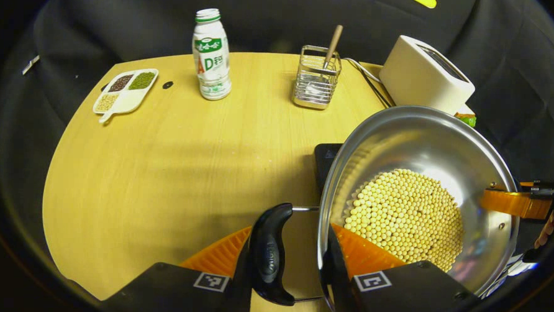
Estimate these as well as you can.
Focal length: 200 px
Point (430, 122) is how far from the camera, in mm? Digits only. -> 172
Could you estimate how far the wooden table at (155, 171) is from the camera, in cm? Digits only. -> 28.2
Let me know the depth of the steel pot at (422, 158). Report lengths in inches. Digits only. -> 8.0
